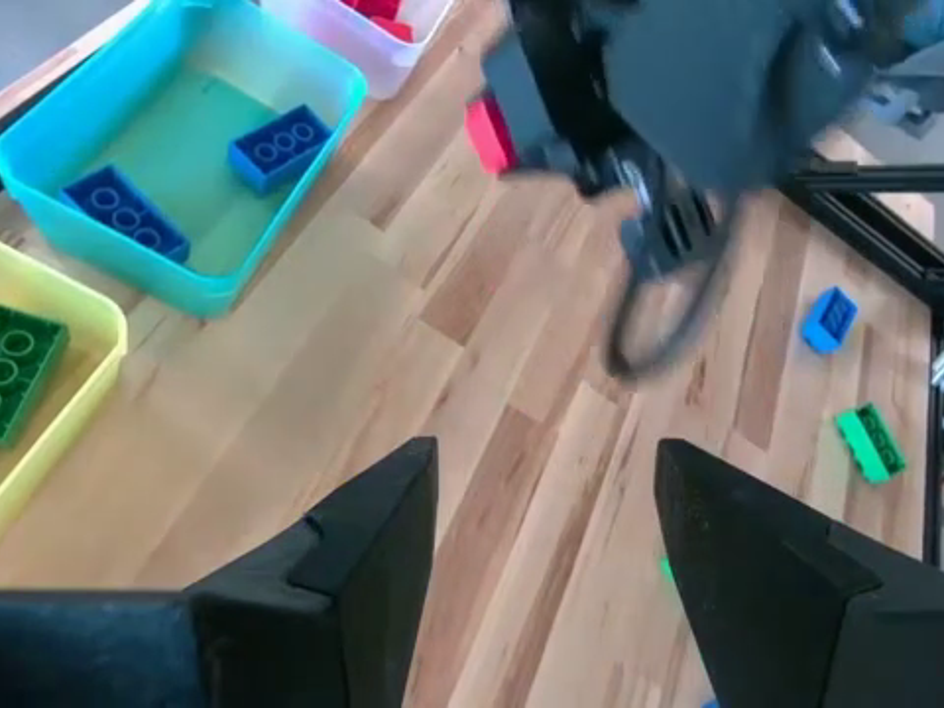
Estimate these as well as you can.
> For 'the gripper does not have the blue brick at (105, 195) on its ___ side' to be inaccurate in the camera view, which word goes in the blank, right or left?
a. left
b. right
a
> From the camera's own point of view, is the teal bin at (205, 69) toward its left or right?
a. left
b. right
a
